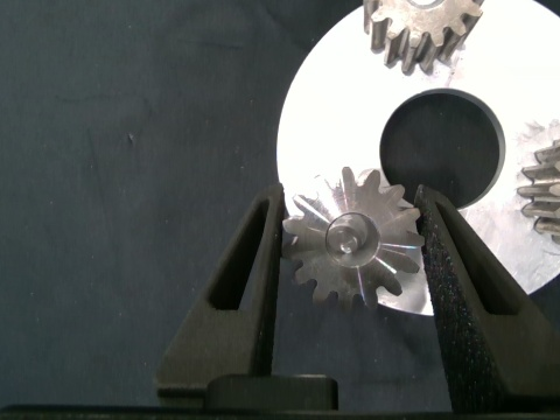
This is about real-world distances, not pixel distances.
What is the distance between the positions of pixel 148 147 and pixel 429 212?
0.13 m

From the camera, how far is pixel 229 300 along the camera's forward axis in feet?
0.28

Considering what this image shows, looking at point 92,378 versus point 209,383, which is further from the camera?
point 92,378

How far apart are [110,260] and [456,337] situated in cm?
16.0

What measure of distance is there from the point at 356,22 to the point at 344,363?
14.7 centimetres

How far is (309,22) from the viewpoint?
0.17 metres

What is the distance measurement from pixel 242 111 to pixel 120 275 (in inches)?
3.81

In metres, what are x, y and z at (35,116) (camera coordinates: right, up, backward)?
(-0.117, 0.045, -0.193)

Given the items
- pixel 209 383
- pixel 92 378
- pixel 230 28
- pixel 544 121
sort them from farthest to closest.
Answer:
pixel 92 378
pixel 230 28
pixel 544 121
pixel 209 383

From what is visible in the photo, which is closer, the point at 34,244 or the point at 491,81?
the point at 491,81

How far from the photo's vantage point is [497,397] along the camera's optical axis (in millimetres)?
63

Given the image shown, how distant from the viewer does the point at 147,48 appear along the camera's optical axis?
181 mm

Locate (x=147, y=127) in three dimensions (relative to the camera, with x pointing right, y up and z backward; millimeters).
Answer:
(-61, 38, -182)

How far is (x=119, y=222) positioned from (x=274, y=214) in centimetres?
11.1

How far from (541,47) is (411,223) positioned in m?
0.10

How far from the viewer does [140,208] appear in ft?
0.60

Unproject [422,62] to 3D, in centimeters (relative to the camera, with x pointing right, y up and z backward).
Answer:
(5.6, 5.8, -14.3)

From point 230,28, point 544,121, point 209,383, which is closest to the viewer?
point 209,383

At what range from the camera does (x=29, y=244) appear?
0.646 feet

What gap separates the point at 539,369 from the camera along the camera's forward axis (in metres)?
0.06

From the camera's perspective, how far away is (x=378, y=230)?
0.348 feet

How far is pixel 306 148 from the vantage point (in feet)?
0.53

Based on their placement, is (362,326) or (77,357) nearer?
(362,326)
